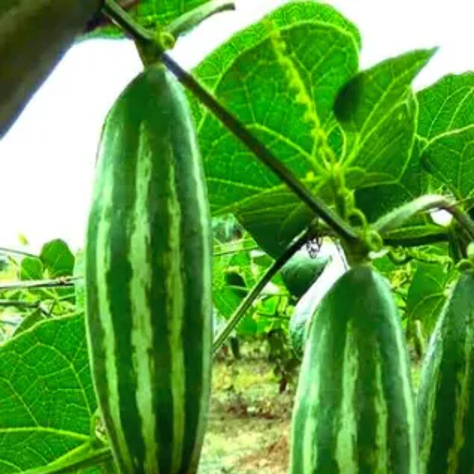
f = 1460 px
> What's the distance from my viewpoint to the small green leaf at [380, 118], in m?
approx. 0.397 metres
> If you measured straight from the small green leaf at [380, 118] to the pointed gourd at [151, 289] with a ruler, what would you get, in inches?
approx. 4.3 inches
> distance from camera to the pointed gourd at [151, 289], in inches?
approx. 12.4 inches
